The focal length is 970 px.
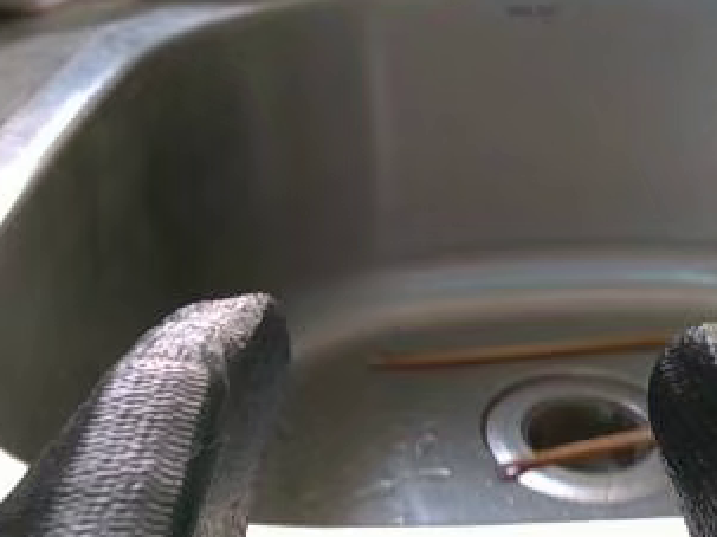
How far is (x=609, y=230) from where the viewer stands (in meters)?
0.596

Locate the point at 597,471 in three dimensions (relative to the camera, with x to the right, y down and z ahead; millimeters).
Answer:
(118, 101, 474)

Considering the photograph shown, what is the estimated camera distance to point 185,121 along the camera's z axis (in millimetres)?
458

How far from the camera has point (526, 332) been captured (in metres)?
0.576

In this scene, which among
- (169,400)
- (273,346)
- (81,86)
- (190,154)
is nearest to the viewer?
(169,400)

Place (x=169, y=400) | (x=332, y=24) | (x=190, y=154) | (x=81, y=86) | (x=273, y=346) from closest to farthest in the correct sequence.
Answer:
(x=169, y=400) < (x=273, y=346) < (x=81, y=86) < (x=190, y=154) < (x=332, y=24)

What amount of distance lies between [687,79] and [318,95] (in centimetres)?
21.5

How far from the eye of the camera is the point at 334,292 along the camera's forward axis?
1.873ft

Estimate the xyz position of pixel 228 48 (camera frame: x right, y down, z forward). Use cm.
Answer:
(-6.6, -11.1, 49.0)

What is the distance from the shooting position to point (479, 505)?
0.455m

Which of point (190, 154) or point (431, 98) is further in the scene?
point (431, 98)

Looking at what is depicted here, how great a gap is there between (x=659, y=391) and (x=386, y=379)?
44.4cm

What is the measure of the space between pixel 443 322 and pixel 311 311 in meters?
0.082

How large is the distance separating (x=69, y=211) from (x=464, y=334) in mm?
310

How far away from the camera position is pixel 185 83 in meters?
0.460

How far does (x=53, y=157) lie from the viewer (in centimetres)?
31.1

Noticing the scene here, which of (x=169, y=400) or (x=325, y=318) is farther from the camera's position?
(x=325, y=318)

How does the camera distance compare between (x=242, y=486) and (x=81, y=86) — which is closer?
(x=242, y=486)

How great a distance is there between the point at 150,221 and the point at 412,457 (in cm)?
18.0

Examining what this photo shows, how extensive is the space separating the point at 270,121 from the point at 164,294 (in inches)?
5.37

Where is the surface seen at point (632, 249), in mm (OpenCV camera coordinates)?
(171, -12, 596)

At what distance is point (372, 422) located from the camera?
51.3cm

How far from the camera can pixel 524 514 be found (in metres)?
0.449
